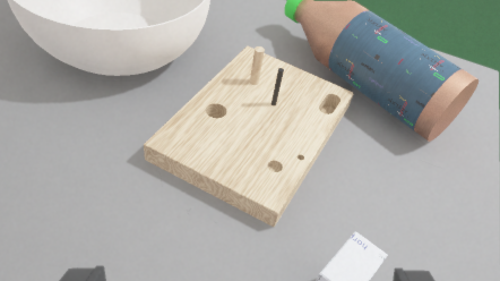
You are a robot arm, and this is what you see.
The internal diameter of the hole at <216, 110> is 1.8 cm.
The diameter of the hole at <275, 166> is 1.2 cm.
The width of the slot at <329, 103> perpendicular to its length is 1.4 cm.
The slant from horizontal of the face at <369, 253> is 0 deg.
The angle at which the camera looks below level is 46 deg.
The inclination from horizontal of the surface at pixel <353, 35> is 46 deg.
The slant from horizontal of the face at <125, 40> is 87 deg.
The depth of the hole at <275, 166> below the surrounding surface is 0.7 cm.
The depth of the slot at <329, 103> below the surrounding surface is 1.5 cm.
